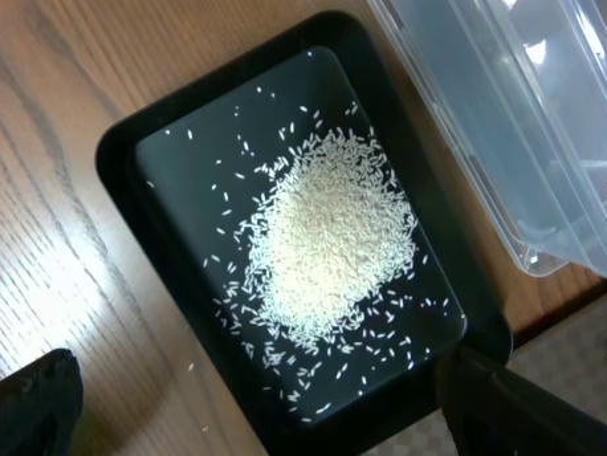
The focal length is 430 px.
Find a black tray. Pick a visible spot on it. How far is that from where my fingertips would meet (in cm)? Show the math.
Where the fingertips would meet: at (251, 370), depth ≈ 9.5 cm
Black tray: at (316, 66), depth ≈ 30.0 cm
Forward = object depth - fingertip depth = 30.0 - 9.5 = 20.5 cm
Right of the fingertips ≈ 4.3 cm
Down from the fingertips ≈ -13.9 cm
Distance = √(forward² + right² + down²) = √(20.5² + 4.3² + (-13.9)²) = 25.1 cm
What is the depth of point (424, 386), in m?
0.33
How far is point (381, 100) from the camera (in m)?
0.29
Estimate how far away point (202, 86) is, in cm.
27.2
